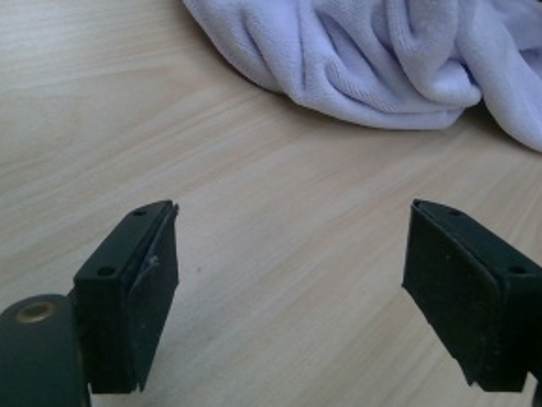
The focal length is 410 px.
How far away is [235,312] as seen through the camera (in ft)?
0.482

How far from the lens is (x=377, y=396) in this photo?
0.147m

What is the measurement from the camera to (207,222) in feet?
0.538

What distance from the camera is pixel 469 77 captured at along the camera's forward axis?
9.83 inches

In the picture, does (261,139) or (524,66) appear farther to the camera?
(524,66)

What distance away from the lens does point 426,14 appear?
0.198m

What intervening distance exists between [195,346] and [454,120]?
211 millimetres

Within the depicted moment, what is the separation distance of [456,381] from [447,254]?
0.106m

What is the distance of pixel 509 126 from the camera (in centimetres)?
27.0

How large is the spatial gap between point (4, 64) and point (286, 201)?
0.138 m

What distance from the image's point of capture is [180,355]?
132mm

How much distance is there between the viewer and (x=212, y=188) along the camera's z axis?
17.5 centimetres

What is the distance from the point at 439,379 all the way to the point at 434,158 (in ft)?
0.417

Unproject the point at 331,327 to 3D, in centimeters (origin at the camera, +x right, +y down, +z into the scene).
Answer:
(2.3, 4.7, 15.6)

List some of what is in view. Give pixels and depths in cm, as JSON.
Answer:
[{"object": "towel", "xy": [391, 42], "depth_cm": 21.1}]

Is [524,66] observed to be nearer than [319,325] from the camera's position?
No

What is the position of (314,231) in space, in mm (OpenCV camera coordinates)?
(19, 12, 180)

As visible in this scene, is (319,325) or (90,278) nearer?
(90,278)
